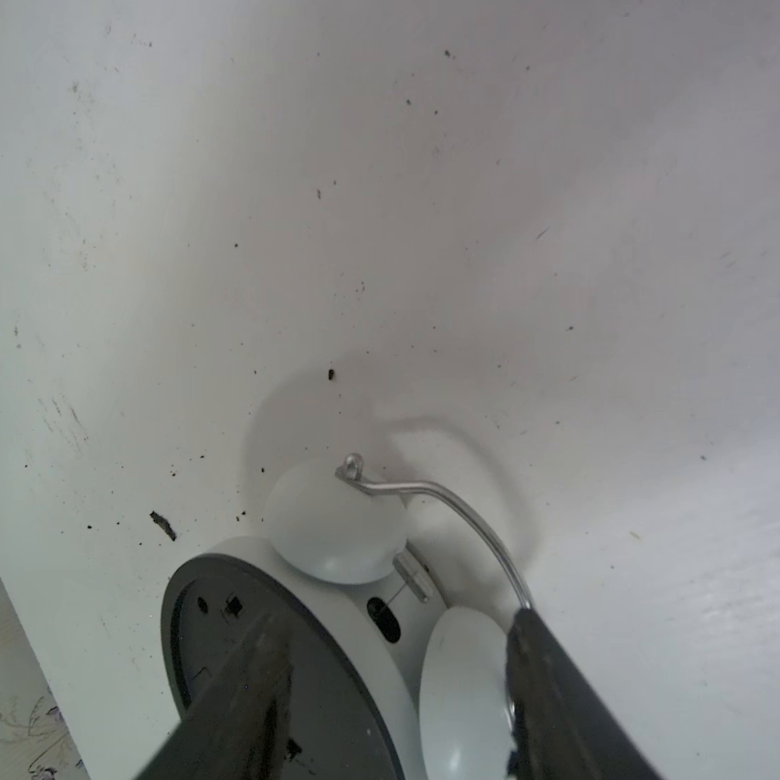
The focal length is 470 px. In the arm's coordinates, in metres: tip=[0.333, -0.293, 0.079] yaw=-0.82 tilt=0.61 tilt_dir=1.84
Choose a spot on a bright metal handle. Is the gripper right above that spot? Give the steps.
Bright metal handle: at (470, 515)
Going straight down, the gripper lands at: (512, 492)
Error right in the image: about -0.014 m
Error up in the image: about -0.013 m
Image right, in the arm's axes = (cos(yaw), sin(yaw)) = (cos(-0.82), sin(-0.82)) = (0.682, -0.731)
Image up, in the arm's axes = (-sin(yaw), cos(yaw)) = (0.731, 0.682)
Move = error right * image right + error up * image up = -0.014 * (0.682, -0.731) + (-0.013) * (0.731, 0.682) = (-0.019, 0.001) m
Target = tip + move = (0.333, -0.293) + (-0.019, 0.001) = (0.314, -0.292) m
Length of the move = sqrt((-0.019)^2 + 0.001^2) = 0.019 m
Lined up (within 0.02 m)? 0.019 < 0.02, so yes
